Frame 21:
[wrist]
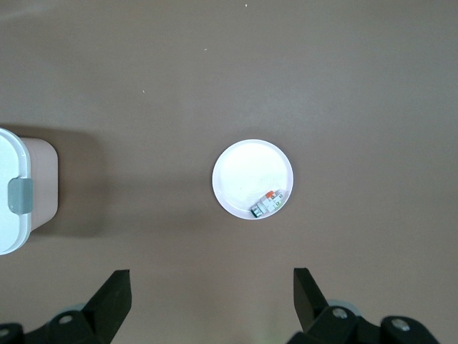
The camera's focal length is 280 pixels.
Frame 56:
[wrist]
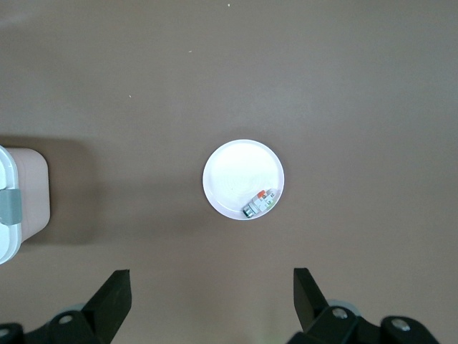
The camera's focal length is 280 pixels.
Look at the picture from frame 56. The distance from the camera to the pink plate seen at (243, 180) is 63.8 cm.
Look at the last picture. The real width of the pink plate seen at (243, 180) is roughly 18.3 cm.
